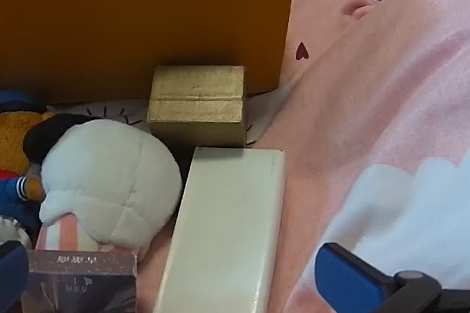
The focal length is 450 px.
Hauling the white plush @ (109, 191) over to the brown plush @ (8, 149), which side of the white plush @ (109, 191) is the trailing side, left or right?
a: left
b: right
b
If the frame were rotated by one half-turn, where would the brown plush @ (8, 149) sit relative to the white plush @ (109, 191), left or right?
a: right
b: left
a
